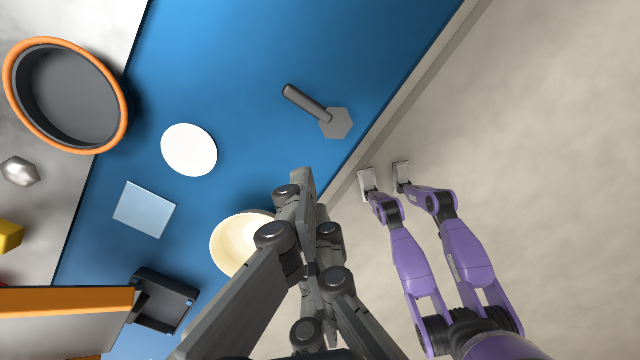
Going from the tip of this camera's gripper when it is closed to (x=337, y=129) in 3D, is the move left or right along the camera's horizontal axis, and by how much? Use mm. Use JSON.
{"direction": "right", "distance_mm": 30}

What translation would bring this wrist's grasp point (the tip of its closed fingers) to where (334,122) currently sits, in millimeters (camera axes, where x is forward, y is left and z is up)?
(222, -25, 120)

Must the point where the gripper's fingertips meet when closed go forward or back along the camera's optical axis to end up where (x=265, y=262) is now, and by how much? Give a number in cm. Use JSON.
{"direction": "back", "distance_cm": 7.6}

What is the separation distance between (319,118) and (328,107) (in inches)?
0.84

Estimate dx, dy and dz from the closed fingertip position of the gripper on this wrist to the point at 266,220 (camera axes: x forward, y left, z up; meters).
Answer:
(0.296, 0.097, -0.045)

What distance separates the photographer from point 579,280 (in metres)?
1.75

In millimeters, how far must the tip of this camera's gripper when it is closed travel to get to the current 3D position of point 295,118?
274

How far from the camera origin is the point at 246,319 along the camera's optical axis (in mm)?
66

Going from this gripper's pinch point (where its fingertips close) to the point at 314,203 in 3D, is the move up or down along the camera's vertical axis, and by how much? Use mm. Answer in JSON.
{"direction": "up", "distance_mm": 18}

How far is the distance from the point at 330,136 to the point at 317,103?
5.4 centimetres

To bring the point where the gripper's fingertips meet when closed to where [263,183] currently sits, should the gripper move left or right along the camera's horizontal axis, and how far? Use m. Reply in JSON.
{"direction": "left", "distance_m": 0.099}

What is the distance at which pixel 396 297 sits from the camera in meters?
1.76

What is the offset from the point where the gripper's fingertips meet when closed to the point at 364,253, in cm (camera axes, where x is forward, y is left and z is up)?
(145.6, -30.1, -46.2)

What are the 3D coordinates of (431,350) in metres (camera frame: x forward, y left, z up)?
(0.664, -0.309, -0.473)

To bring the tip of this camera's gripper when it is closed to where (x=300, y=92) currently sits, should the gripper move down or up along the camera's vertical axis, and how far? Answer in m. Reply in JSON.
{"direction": "up", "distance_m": 0.161}

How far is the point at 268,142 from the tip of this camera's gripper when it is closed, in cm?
28.1

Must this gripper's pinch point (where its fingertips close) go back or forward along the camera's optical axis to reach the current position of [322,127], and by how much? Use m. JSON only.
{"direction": "forward", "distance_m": 0.224}

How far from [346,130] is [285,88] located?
111 mm

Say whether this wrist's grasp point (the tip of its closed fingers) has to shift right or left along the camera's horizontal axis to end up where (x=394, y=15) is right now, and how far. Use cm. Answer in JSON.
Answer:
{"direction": "right", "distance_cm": 10.8}

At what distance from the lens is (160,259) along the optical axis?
0.48m
